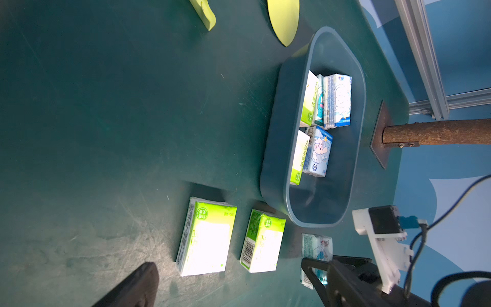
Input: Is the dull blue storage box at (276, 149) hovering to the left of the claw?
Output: No.
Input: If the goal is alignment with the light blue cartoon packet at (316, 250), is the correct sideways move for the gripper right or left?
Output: right
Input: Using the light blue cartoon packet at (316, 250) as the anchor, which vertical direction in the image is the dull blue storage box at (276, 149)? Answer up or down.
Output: up
